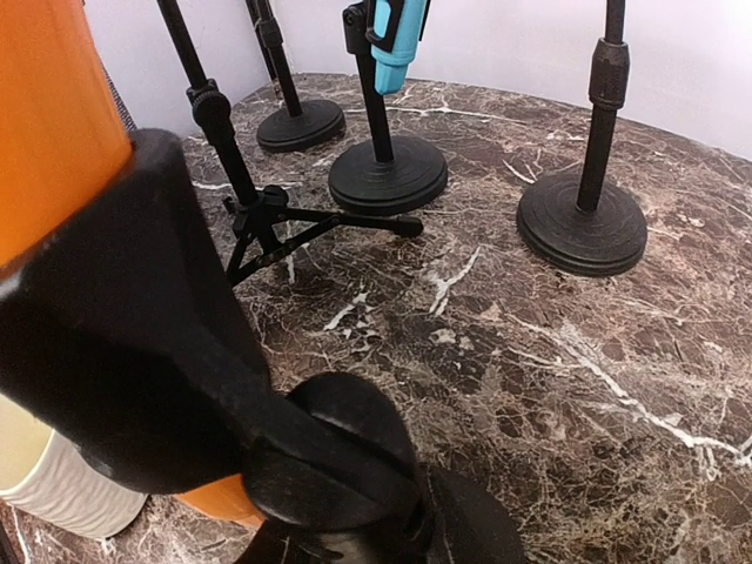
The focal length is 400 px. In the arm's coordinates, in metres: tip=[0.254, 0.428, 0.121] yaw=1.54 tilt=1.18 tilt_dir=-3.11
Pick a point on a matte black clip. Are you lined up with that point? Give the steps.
Matte black clip: at (154, 354)
Spot straight below the gripper: (366, 487)
Error right in the image ≈ -0.010 m
Error up in the image ≈ -0.004 m
Image right, in the arm's axes = (cos(yaw), sin(yaw)) = (cos(1.54), sin(1.54)) = (0.031, 1.000)
Image up, in the arm's axes = (-sin(yaw), cos(yaw)) = (-1.000, 0.031)
Move = error right · image right + error up · image up = -0.010 · (0.031, 1.000) + (-0.004) · (-1.000, 0.031) = (0.004, -0.010) m
New position = tip + move = (0.254, 0.428) + (0.004, -0.010) = (0.258, 0.418) m
Distance to move = √(0.004² + (-0.010)²) = 0.011 m
Lined up (within 0.02 m)? 0.011 < 0.02, so yes
